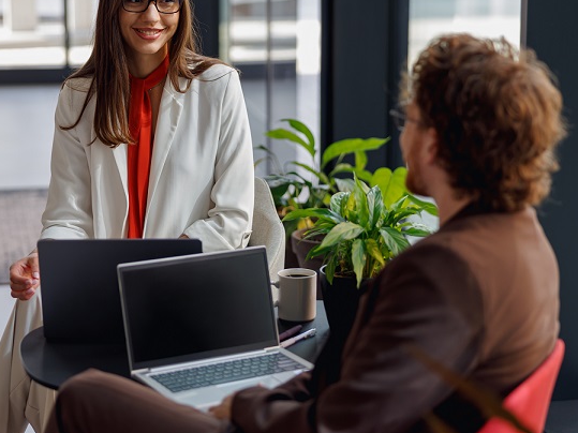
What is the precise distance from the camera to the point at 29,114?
391 inches

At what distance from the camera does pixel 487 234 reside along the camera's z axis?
170cm

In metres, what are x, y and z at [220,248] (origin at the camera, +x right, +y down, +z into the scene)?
(-0.17, 0.08, 2.84)

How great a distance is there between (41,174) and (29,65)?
178 inches

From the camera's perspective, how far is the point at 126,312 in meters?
2.07

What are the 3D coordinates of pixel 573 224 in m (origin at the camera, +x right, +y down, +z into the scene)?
(0.75, 0.02, 3.00)

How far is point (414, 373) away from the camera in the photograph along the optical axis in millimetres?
1632

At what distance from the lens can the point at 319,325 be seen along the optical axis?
2460mm

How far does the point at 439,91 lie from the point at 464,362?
1.39 feet

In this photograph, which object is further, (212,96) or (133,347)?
(212,96)

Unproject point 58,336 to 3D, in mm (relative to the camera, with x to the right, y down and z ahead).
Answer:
(-472, 245, 2309)

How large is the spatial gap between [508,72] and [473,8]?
2239 mm

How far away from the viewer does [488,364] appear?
170cm

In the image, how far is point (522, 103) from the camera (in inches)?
66.5

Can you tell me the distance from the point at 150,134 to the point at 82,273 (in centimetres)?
72

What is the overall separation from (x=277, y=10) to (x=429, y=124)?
161 inches

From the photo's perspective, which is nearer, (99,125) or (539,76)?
(539,76)

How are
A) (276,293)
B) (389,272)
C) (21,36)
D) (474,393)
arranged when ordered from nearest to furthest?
(474,393) → (389,272) → (276,293) → (21,36)

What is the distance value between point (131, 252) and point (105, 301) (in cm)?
12

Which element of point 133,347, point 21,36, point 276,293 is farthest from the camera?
point 21,36

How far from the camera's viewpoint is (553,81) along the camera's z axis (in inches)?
114

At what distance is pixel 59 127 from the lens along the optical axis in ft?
9.39
